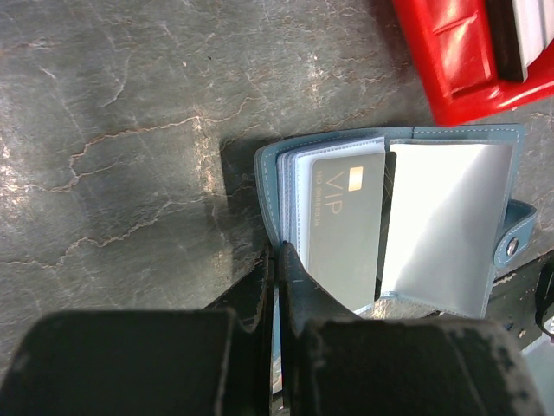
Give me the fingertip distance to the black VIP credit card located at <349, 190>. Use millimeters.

43 mm

